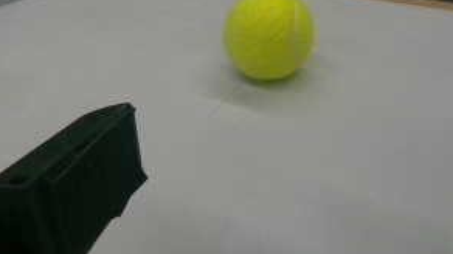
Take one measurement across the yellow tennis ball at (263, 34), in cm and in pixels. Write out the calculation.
True span ≈ 6.3 cm
Opposite edges: (222, 34), (312, 34)
Span in pixels = 312 − 222 = 90 px
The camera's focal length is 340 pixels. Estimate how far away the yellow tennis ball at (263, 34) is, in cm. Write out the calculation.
Distance = focal length × true span / span in pixels = 340 × 6.3 / 90 = 23.8 cm
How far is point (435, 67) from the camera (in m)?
0.285
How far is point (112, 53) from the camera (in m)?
0.290
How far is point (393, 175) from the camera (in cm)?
18.6
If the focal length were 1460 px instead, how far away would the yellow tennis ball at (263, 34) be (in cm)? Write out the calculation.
Distance = focal length × true span / span in pixels = 1460 × 6.3 / 90 = 102.2 cm
